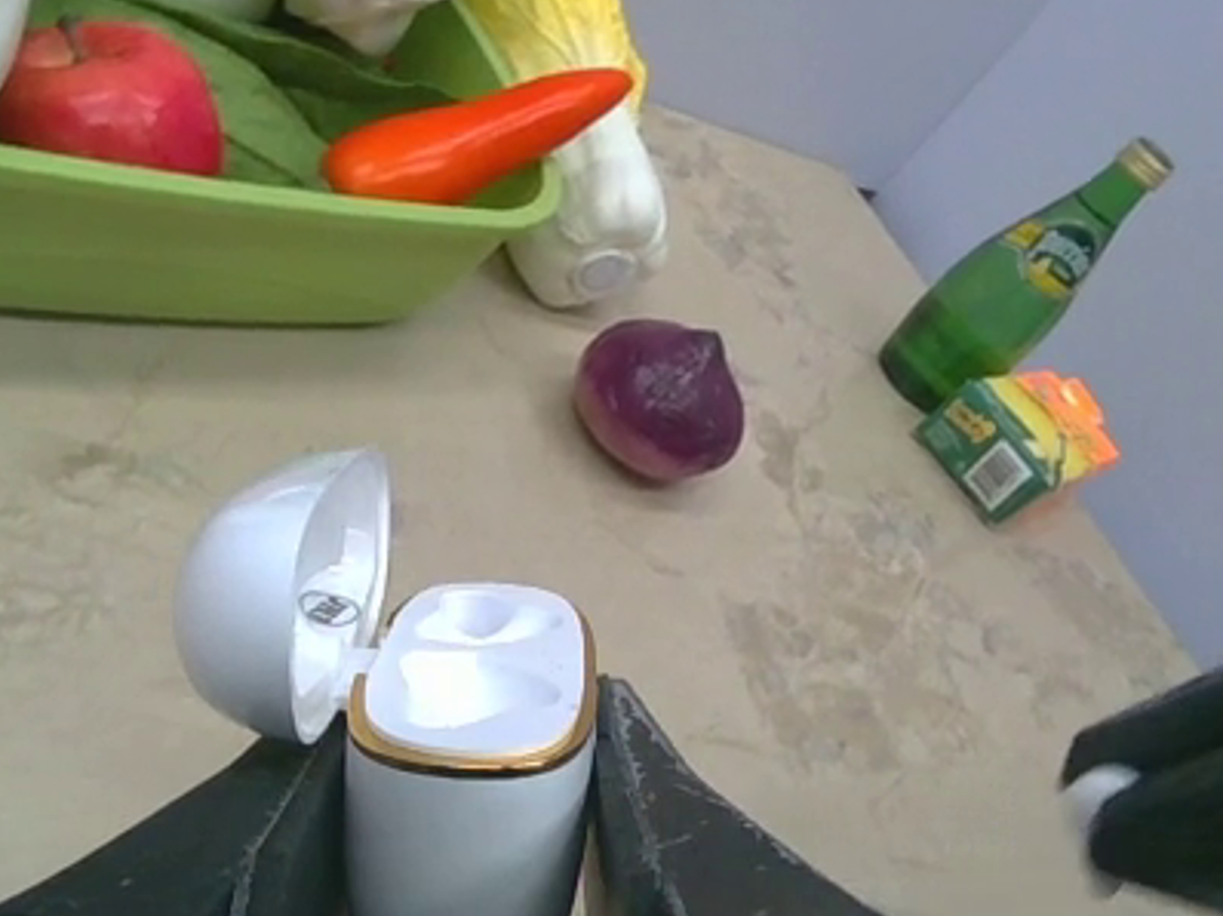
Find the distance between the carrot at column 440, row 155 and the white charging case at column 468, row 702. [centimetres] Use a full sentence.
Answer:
The direct distance between the carrot at column 440, row 155 and the white charging case at column 468, row 702 works out to 36.7 centimetres.
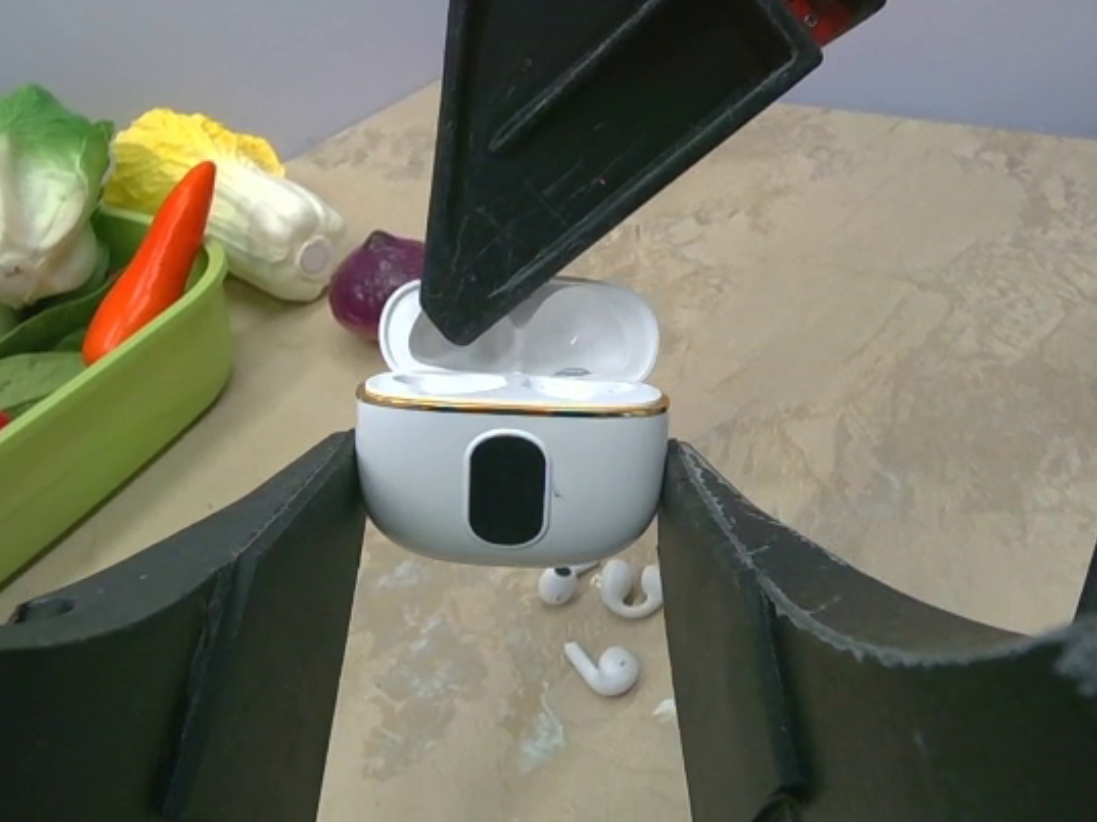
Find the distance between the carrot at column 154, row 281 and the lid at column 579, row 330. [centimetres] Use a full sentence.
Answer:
The direct distance between the carrot at column 154, row 281 and the lid at column 579, row 330 works out to 36.8 centimetres.
